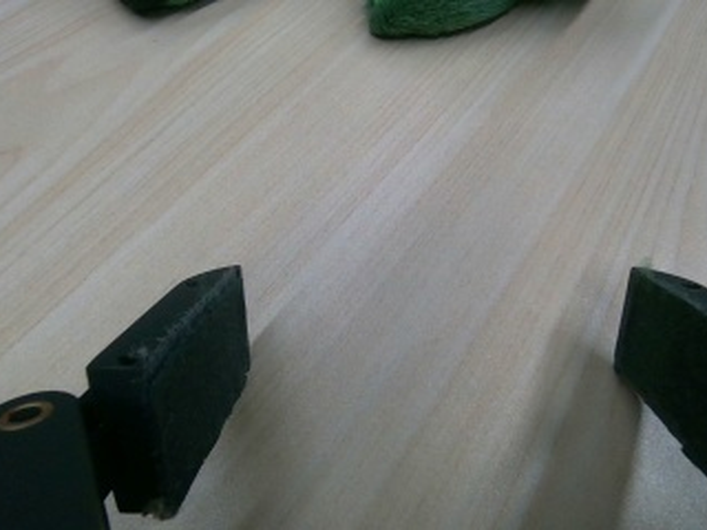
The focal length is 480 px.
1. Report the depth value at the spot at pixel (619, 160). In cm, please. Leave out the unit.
12.5
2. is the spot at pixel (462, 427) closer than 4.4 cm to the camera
No.
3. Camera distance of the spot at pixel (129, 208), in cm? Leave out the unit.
12.7
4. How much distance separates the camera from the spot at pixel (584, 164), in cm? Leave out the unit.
12.5
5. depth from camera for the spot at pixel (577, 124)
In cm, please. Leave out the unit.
13.2
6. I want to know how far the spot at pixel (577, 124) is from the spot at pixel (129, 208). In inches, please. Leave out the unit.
4.9
